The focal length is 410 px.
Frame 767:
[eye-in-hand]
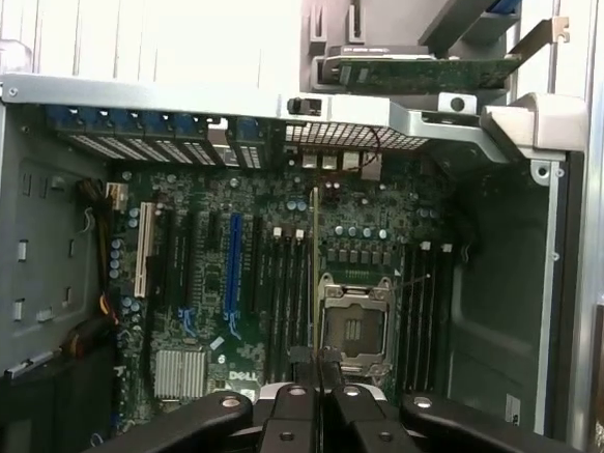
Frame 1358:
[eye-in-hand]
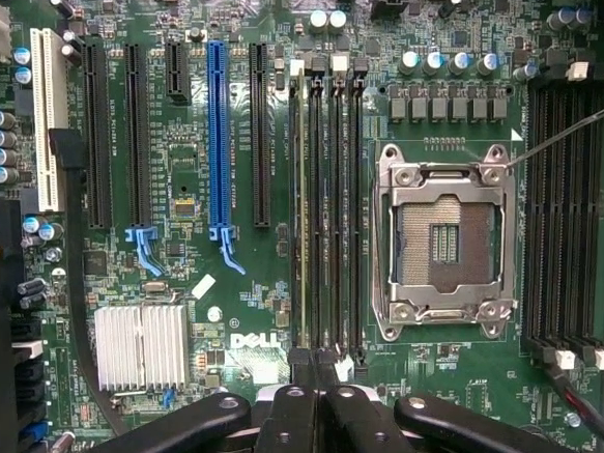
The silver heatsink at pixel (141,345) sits 204 mm from the camera.
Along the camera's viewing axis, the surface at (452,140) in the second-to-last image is 259 mm out.
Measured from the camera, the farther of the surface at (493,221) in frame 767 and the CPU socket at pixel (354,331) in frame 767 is the CPU socket at pixel (354,331) in frame 767.
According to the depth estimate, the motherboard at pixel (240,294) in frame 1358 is 213 mm from the camera.
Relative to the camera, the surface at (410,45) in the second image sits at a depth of 212 mm.
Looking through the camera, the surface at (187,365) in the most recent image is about 208 mm away.
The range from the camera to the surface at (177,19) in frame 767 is 400 mm.
